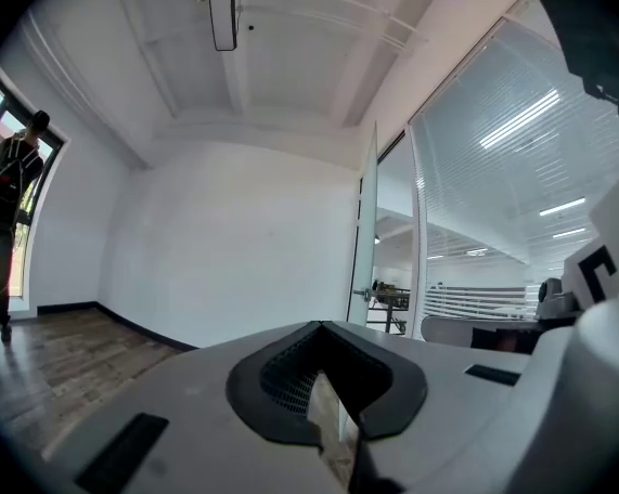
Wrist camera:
**Question:** please estimate depth for the spot at (243, 191)
[A] 1.70 meters
[B] 0.87 meters
[C] 3.33 meters
**Answer:** A

**Question:** Is the spot at (206, 177) more in the foreground than the spot at (355, 115)?
[A] Yes
[B] No
**Answer:** A

**Question:** For this image, determine the depth of the spot at (340, 233).
[A] 0.55 meters
[B] 3.29 meters
[C] 0.99 meters
[D] 1.81 meters
**Answer:** D

**Question:** How far into the scene is the spot at (202, 160), counting from the camera?
[A] 1.67 meters
[B] 7.47 meters
[C] 3.53 meters
**Answer:** A

**Question:** I'd like the distance from the camera to the spot at (239, 221).
[A] 0.79 meters
[B] 1.66 meters
[C] 3.47 meters
**Answer:** B

**Question:** What's the distance from my viewpoint to the spot at (222, 230)?
[A] 3.49 meters
[B] 1.62 meters
[C] 0.35 meters
[D] 0.75 meters
**Answer:** B

**Question:** From the spot at (222, 230), how far is the spot at (239, 221)?
[A] 0.08 meters
[B] 0.20 meters
[C] 0.13 meters
[D] 0.30 meters
**Answer:** B

